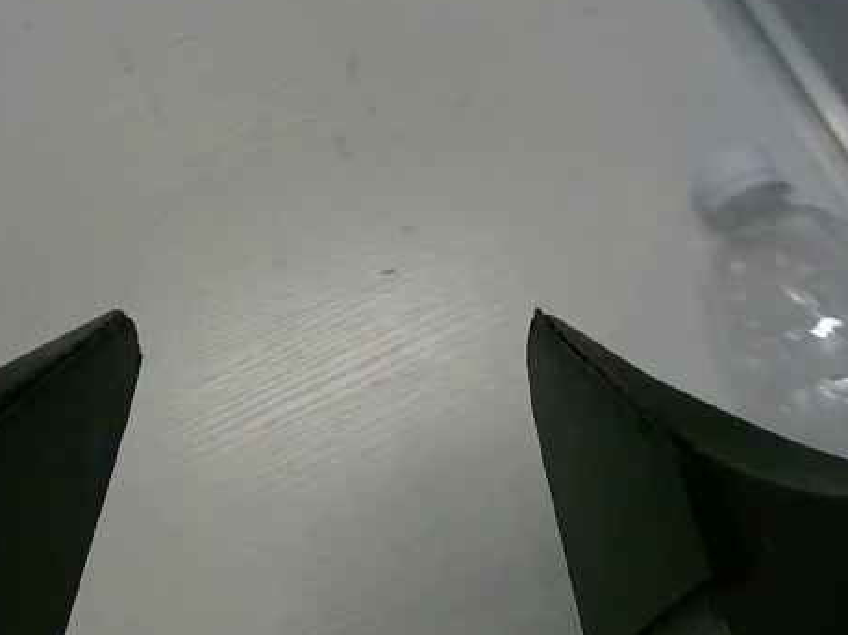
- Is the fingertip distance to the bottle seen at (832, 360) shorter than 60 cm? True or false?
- True.
